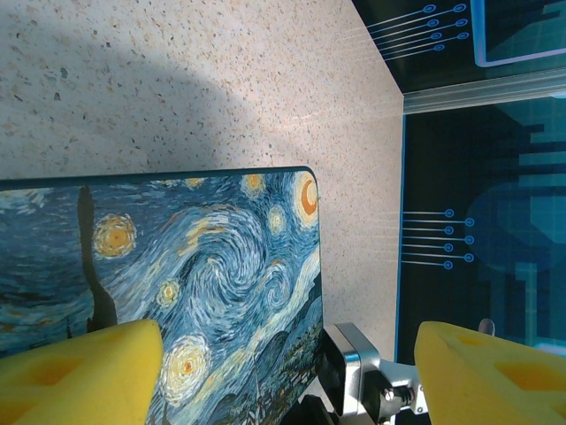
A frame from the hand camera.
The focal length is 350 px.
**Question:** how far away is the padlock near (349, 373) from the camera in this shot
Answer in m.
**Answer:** about 0.193 m

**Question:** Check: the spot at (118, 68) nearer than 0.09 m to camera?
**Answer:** no

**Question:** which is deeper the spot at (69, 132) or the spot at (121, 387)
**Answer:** the spot at (69, 132)

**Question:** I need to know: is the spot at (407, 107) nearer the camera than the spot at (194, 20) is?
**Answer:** no

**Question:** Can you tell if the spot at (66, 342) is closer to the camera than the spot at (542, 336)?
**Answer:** yes

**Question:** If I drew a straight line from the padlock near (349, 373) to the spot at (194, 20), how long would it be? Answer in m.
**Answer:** about 0.237 m

